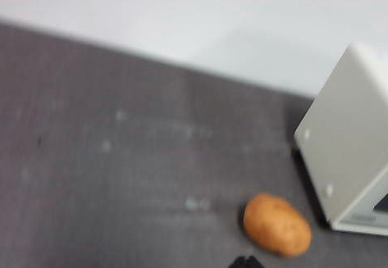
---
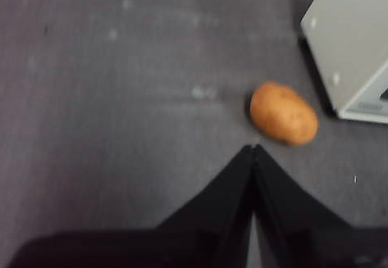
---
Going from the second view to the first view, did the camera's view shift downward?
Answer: no
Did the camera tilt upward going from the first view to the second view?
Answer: no
